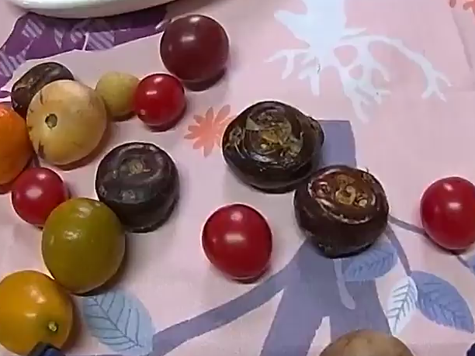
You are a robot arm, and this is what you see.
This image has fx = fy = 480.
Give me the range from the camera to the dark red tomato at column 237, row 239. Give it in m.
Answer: 0.198 metres
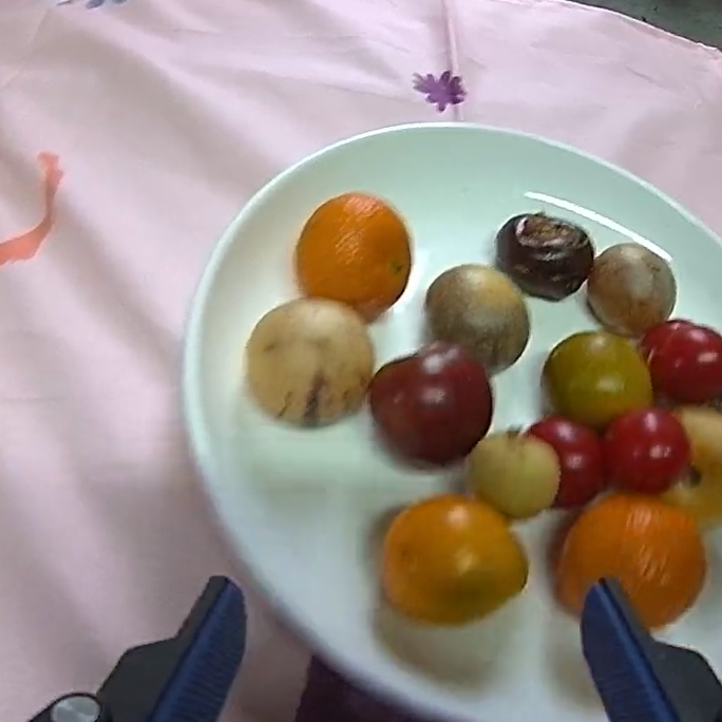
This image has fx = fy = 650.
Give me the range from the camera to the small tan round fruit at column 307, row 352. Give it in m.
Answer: 0.194 metres
